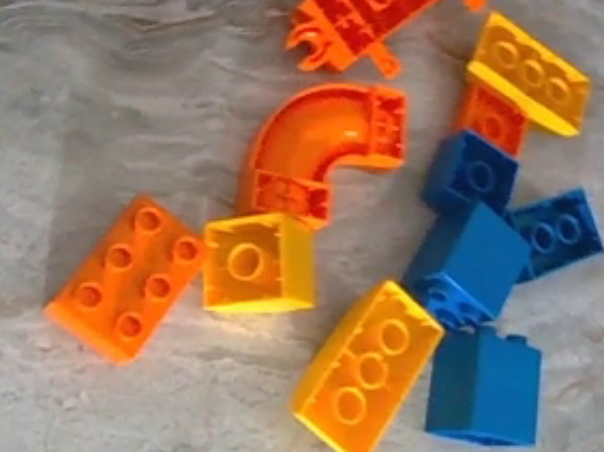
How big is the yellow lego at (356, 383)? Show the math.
Actual size ~ 6.4 cm
Opposite edges: (324, 437), (409, 296)
Size in pixels = sqrt((409 - 324)**2 + (437 - 296)**2) = 165 px
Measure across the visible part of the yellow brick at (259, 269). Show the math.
Actual size ~ 3.5 cm
Opposite edges: (259, 215), (259, 311)
Size in pixels = 311 - 215 = 96 px
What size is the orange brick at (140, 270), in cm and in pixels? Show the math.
Actual size ~ 5.0 cm
Opposite edges: (83, 341), (179, 223)
Size in pixels = sqrt((179 - 83)**2 + (341 - 223)**2) = 152 px
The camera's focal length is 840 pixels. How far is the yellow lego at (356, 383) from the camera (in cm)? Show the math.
Distance = focal length * actual size / size in pixels = 840 * 6.4 / 165 = 32.6 cm
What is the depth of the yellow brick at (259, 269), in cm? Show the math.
Distance = focal length * actual size / size in pixels = 840 * 3.5 / 96 = 30.6 cm
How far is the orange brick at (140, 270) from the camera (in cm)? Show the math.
Distance = focal length * actual size / size in pixels = 840 * 5.0 / 152 = 27.6 cm
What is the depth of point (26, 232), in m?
0.282
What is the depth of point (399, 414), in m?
0.336
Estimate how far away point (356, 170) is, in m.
0.355
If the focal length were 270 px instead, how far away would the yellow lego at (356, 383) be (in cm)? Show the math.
Distance = focal length * actual size / size in pixels = 270 * 6.4 / 165 = 10.5 cm
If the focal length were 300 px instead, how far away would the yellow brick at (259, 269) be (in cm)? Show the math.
Distance = focal length * actual size / size in pixels = 300 * 3.5 / 96 = 10.9 cm
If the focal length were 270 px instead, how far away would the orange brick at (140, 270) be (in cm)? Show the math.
Distance = focal length * actual size / size in pixels = 270 * 5.0 / 152 = 8.9 cm
